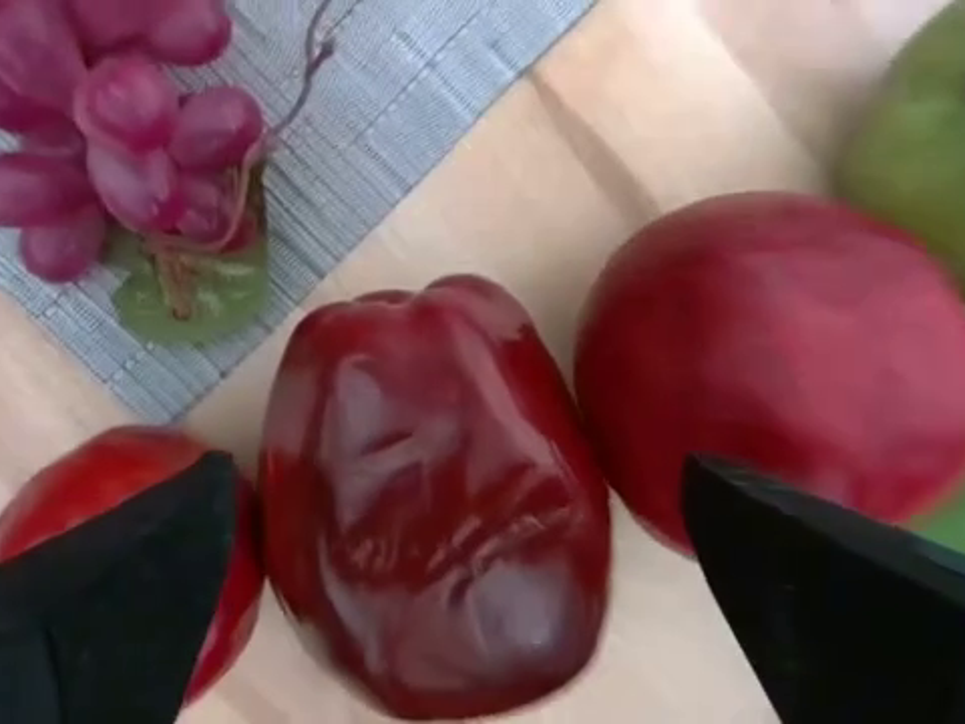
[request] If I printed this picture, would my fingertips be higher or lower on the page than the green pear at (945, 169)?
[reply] The fingertips are lower in the picture.
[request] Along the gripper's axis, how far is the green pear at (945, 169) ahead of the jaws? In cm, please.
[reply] Moving straight along its axis, the tool tip reaches the level of the green pear at (945, 169) after 6.2 cm.
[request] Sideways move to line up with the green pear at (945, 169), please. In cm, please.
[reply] Measured left/right from the fingertips, the green pear at (945, 169) sits 11.5 cm right.
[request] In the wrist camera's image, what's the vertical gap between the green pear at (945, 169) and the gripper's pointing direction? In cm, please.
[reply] Seen from the wrist camera, the green pear at (945, 169) sits off the gripper axis vertically, at 4.5 cm up.
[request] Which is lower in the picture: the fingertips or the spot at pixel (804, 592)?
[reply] The spot at pixel (804, 592) is lower in the picture.
